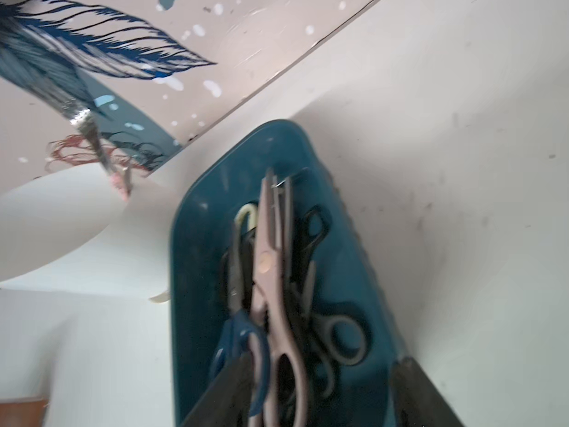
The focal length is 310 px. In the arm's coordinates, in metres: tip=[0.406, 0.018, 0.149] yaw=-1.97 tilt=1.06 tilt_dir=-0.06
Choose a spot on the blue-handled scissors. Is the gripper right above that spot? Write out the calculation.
Blue-handled scissors: pixel (238, 327)
Where the gripper would land: (426, 375)
Gap right in the image ≈ -0.123 m
Gap up in the image ≈ 0.029 m
Image right, in the arm's axes = (cos(yaw), sin(yaw)) = (cos(-1.97), sin(-1.97)) = (-0.389, -0.921)
Image up, in the arm's axes = (-sin(yaw), cos(yaw)) = (0.921, -0.389)
Move = gap right · image right + gap up · image up = -0.123 · (-0.389, -0.921) + 0.029 · (0.921, -0.389) = (0.075, 0.102) m
Target = tip + move = (0.406, 0.018) + (0.075, 0.102) = (0.481, 0.120) m
Length of the move = √(0.075² + 0.102²) = 0.127 m
Lined up (within 0.02 m)? 0.127 ≥ 0.02, so no
